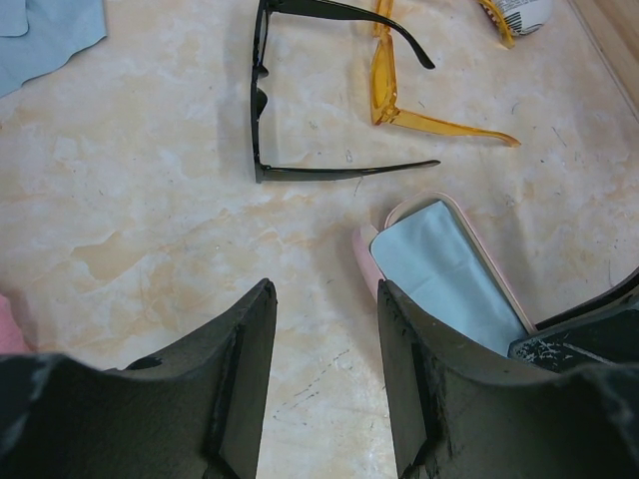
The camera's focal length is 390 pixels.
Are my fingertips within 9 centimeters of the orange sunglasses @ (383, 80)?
No.

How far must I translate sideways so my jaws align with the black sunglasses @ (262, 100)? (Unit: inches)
left by 2

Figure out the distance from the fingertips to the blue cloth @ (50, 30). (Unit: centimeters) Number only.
28

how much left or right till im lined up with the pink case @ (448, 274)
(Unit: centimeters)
right by 9

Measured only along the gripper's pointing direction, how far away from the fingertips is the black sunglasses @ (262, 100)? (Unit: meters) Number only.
0.18

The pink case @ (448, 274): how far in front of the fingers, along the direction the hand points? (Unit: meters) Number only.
0.08

